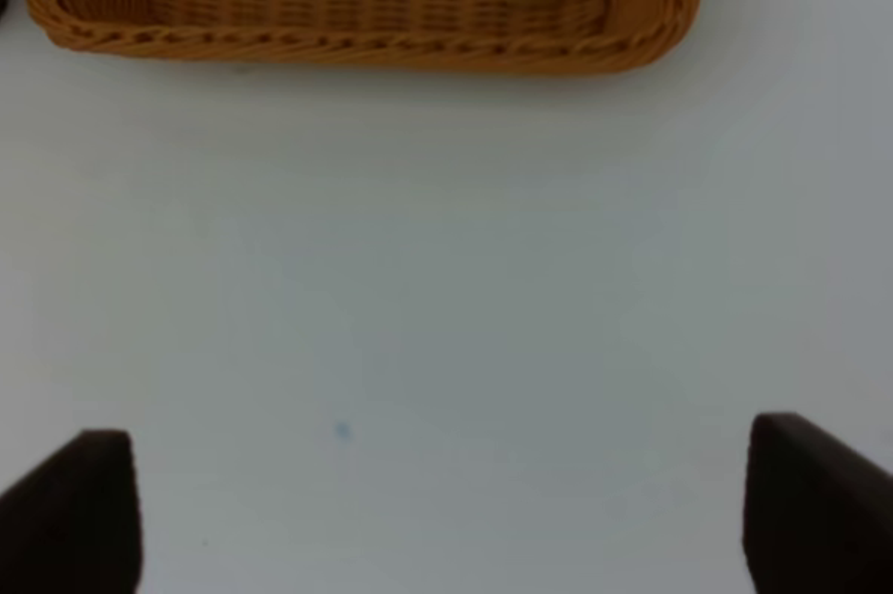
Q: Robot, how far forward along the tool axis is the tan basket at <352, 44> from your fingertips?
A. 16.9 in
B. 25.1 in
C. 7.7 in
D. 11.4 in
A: D.
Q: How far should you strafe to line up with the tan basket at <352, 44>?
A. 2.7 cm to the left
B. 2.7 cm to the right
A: A.
